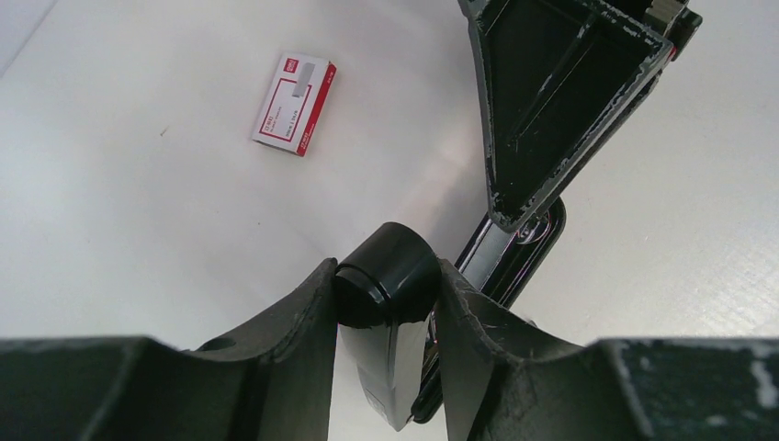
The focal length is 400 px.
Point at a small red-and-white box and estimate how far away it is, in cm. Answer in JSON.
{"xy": [304, 75], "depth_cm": 27.5}
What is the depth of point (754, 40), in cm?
23.0
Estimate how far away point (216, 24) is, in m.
0.311
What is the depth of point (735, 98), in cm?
22.8
